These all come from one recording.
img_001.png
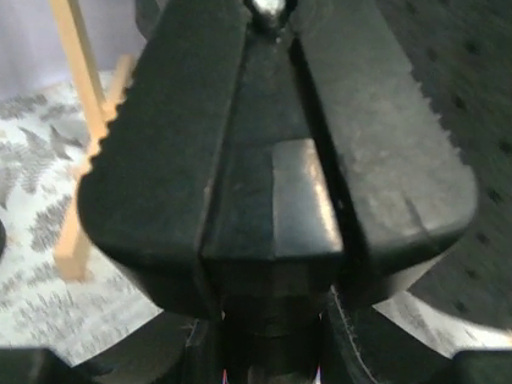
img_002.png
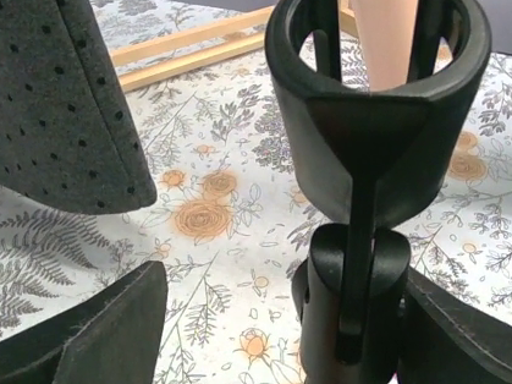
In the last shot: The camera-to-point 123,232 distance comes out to 38.8 cm.
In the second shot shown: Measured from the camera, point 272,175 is 43.3 cm away.
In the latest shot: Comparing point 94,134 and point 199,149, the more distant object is point 199,149.
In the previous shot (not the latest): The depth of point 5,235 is 37.3 cm.
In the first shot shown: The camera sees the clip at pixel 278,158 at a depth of 5.5 cm.
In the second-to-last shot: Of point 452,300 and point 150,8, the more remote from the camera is point 150,8.
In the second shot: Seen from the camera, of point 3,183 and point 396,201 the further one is point 3,183.
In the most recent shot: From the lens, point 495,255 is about 35.6 cm away.
